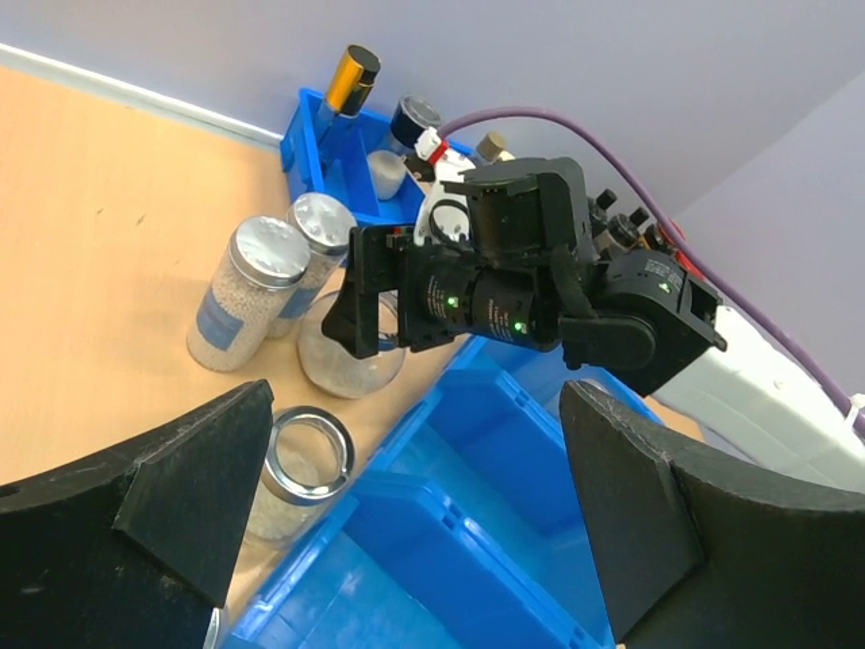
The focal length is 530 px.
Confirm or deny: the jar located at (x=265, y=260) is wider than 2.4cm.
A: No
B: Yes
B
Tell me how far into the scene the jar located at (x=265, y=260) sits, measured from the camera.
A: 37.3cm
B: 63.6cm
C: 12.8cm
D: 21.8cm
A
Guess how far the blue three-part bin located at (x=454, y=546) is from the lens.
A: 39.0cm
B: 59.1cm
A
